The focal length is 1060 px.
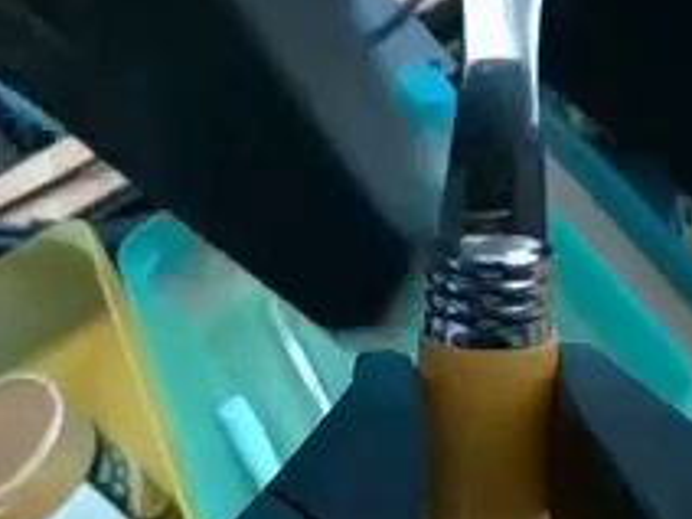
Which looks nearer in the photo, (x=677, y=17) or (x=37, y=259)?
(x=677, y=17)

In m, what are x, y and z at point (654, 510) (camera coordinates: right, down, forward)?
(0.021, 0.017, 0.071)

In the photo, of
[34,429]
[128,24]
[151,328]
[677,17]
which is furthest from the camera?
[151,328]

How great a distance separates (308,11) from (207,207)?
0.016m

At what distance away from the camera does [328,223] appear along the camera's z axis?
0.069 metres

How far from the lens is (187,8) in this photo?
0.073 metres

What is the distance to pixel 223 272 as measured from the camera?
1.939 ft

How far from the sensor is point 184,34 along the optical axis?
0.074 m

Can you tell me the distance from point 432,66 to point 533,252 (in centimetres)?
47.4

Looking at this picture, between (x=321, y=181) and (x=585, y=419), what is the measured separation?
0.110 feet

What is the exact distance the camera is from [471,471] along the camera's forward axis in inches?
3.73

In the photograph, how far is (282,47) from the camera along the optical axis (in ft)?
0.229

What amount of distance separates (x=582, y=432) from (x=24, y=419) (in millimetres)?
372

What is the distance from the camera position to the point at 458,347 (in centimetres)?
9.4

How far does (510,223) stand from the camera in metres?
0.094

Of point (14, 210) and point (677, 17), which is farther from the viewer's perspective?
point (14, 210)

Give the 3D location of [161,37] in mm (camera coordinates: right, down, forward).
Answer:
(-13, -16, 76)

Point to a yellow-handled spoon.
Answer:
(474, 37)
